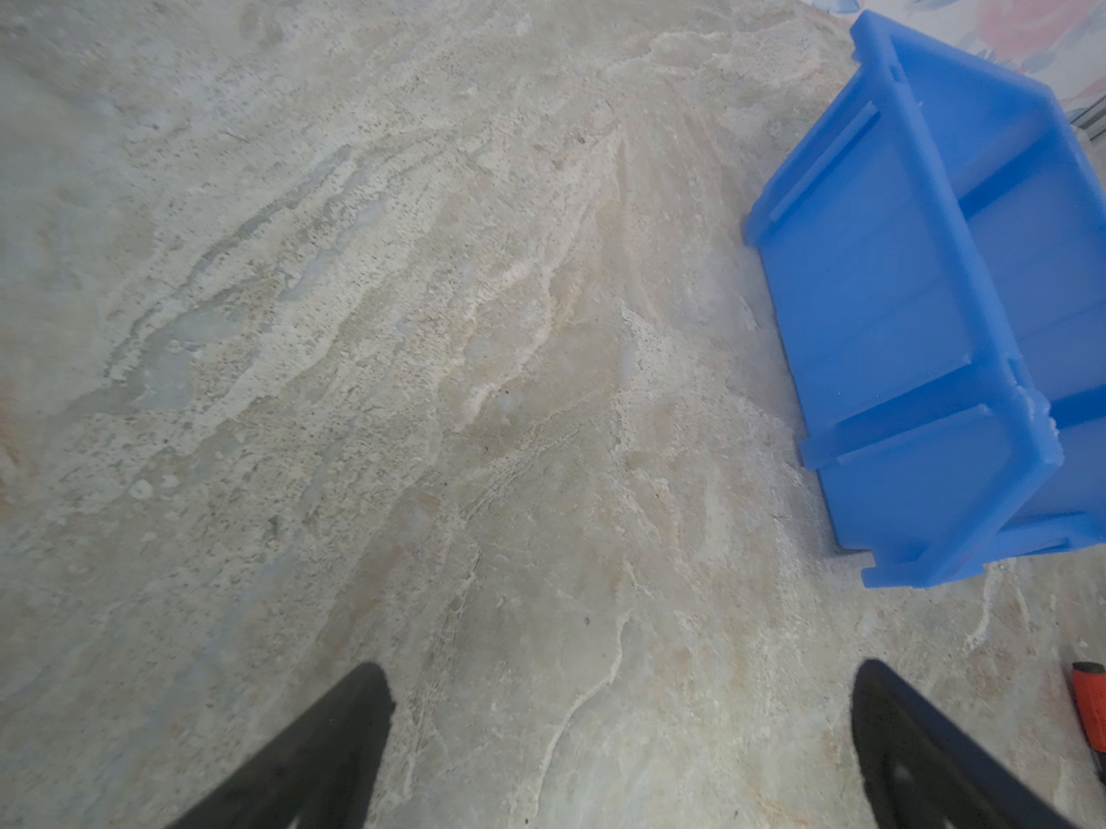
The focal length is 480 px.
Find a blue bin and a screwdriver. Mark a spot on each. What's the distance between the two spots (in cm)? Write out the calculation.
Blue bin: pixel (1011, 413), depth ≈ 16.6 cm
Screwdriver: pixel (1097, 696), depth ≈ 27.4 cm
Offset in the image plane ≈ 20.4 cm
Depth offset = 27.4 − 16.6 = 10.8 cm
Straight-line distance = √(offset in the image plane² + depth offset²) = √(20.4² + 10.8²) = 23.1 cm
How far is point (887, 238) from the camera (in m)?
0.213
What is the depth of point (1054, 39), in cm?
52.9
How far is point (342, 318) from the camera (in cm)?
19.6
